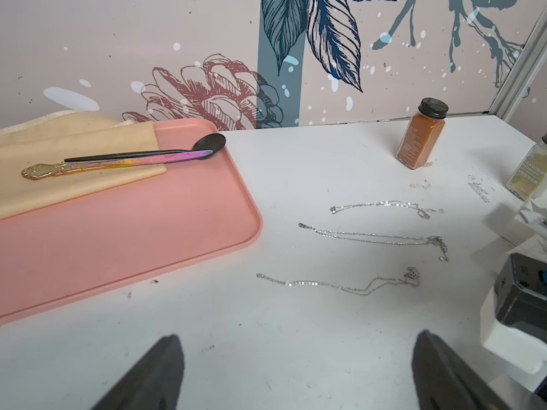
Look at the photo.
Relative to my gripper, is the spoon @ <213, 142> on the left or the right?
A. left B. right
A. left
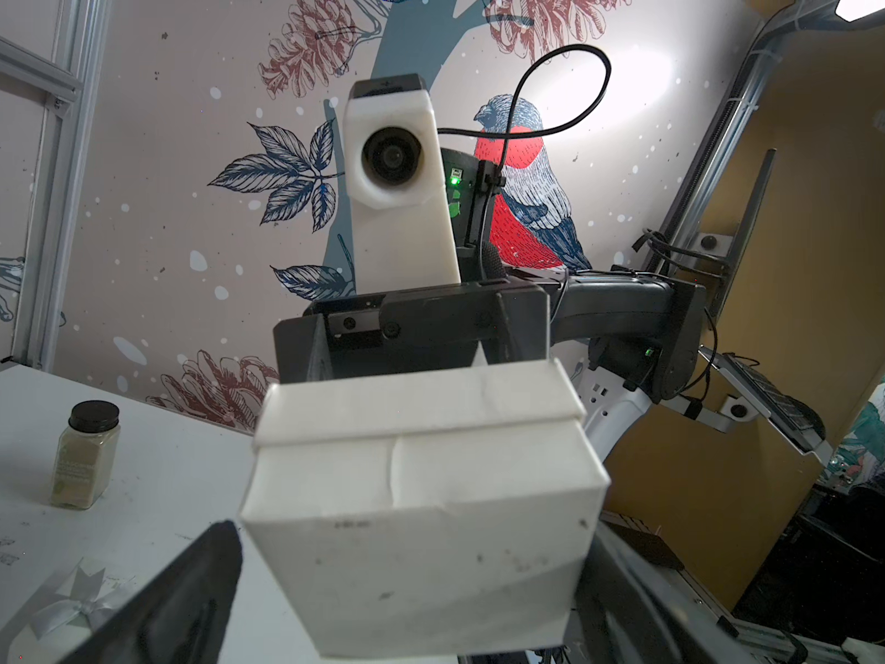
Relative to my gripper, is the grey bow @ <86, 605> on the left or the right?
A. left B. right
A. left
